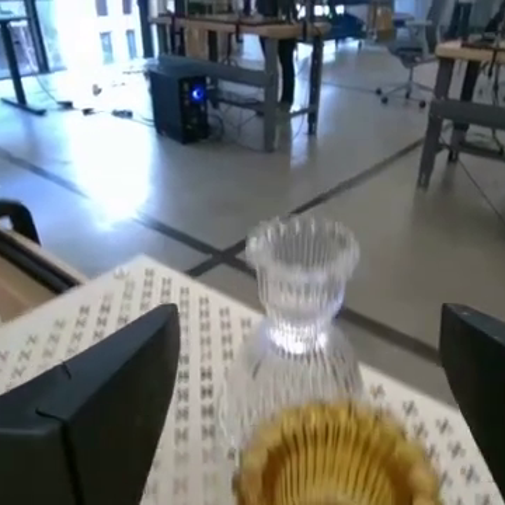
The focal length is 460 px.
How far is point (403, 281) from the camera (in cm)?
201.3
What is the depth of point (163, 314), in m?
0.098
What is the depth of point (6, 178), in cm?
280.4
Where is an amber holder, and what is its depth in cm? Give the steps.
Position in the image: (333, 455)
Edge pixels: (241, 453), (425, 453)
Apparent size = 425 − 241 = 184 px
True size ≈ 3.6 cm
Distance = focal length × true size ÷ apparent size = 460 × 3.6 ÷ 184 = 9.0 cm
